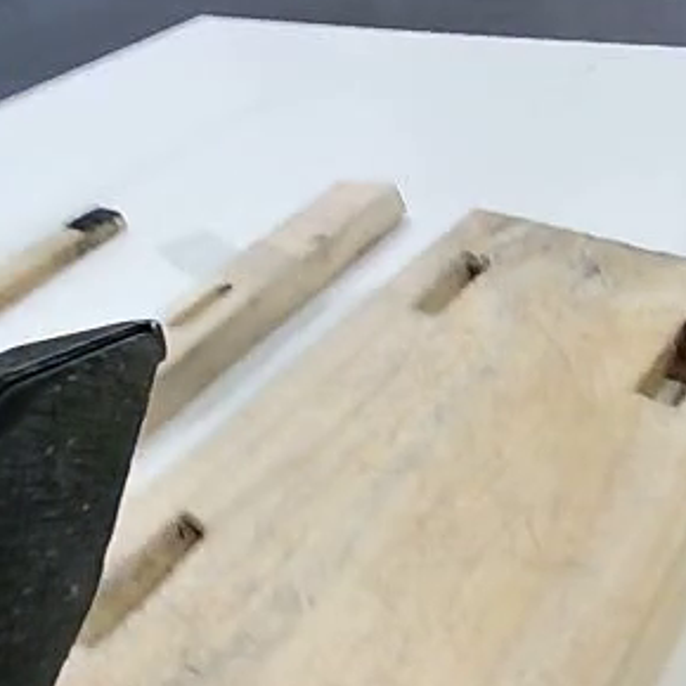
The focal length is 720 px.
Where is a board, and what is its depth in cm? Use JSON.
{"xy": [405, 599], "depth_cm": 16.6}
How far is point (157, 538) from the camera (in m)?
0.195
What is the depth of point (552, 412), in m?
0.203
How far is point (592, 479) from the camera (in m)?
0.182
